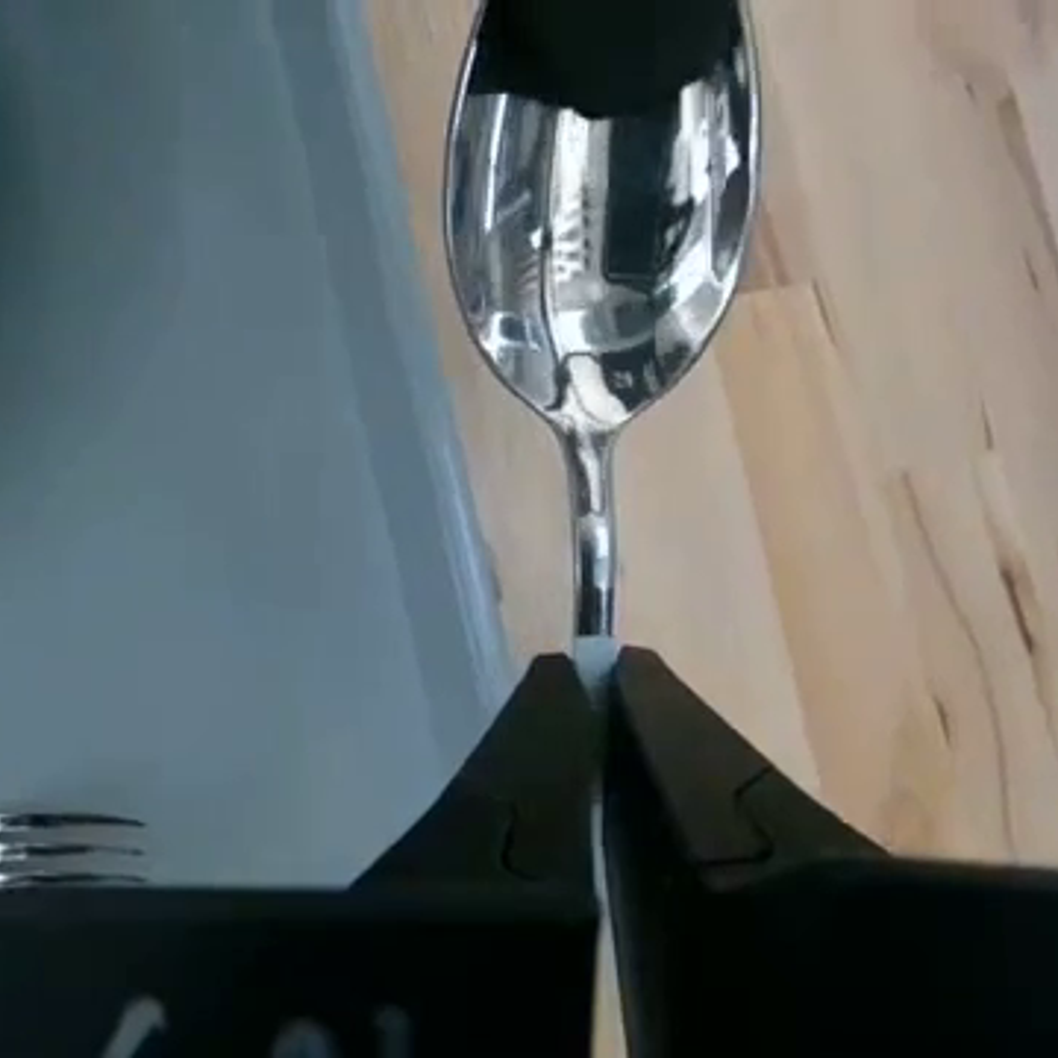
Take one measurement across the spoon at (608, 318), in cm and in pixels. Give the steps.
Actual size: about 2.6 cm
Endpoints: (465, 318), (721, 318)
Size in the image = 721 - 465 = 256 px
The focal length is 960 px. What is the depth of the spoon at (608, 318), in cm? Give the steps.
Depth = focal length * actual size / size in the image = 960 * 2.6 / 256 = 9.8 cm
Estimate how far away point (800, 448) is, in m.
0.287
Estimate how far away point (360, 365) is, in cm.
25.7
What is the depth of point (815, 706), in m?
0.274
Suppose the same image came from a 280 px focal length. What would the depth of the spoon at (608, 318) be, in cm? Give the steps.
Depth = focal length * actual size / size in the image = 280 * 2.6 / 256 = 2.8 cm
